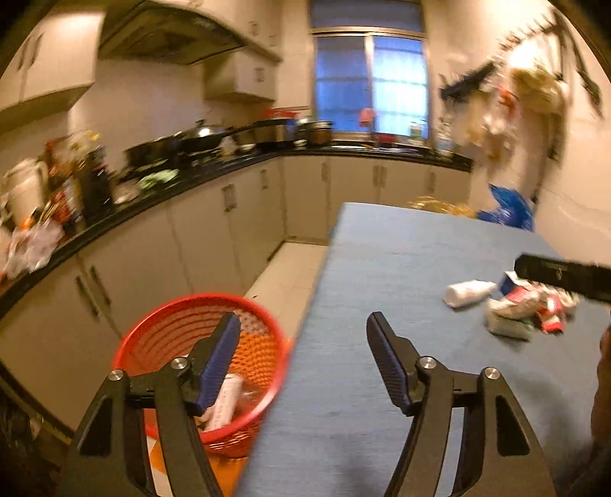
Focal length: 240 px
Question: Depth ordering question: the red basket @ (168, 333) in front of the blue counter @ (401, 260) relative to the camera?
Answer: Yes

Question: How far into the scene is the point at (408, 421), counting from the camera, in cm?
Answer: Approx. 14.8 centimeters

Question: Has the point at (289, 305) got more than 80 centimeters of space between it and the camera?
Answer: Yes

